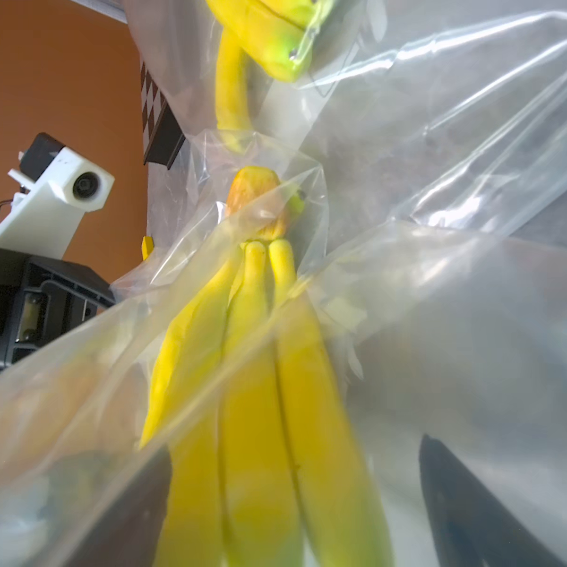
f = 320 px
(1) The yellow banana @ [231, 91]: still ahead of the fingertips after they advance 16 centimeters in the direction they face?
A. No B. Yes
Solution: B
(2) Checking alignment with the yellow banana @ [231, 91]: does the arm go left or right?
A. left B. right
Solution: A
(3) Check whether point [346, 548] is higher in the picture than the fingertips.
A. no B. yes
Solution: A
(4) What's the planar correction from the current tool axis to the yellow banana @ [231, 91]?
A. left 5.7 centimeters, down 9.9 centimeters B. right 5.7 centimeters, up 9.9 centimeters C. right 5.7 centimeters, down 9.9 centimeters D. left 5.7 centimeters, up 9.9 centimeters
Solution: D
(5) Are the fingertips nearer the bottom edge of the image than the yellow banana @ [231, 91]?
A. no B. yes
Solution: B
